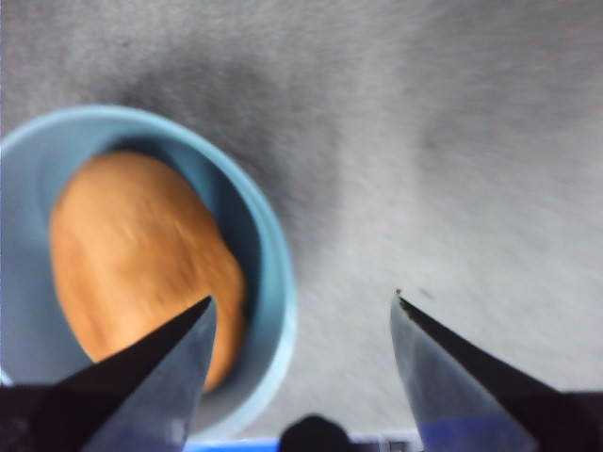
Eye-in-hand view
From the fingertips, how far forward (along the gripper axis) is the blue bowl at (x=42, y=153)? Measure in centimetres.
3.4
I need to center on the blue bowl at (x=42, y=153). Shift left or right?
left
